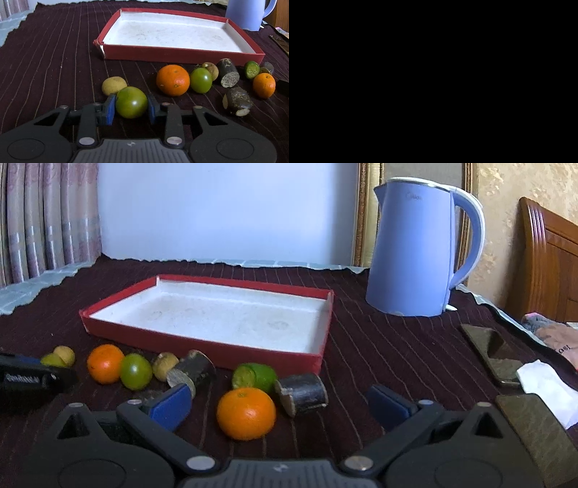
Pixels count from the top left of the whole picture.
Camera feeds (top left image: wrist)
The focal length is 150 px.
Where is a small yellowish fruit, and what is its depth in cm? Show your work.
Location: (114, 85)
Endpoints: (101, 88), (126, 81)
Span in the image = sqrt((126 - 101)**2 + (88 - 81)**2) = 26 px
Physical span ~ 3.1 cm
Depth = focal length * physical span / span in the image = 150 * 3.1 / 26 = 17.9 cm
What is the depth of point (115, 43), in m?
0.292
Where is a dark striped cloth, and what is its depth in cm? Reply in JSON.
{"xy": [52, 52], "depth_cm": 27.3}
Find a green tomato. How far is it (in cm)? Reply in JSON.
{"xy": [131, 102], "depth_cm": 13.3}
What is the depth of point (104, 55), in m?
0.240
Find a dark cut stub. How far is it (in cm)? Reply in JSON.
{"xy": [228, 75], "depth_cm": 18.4}
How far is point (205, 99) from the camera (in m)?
0.178
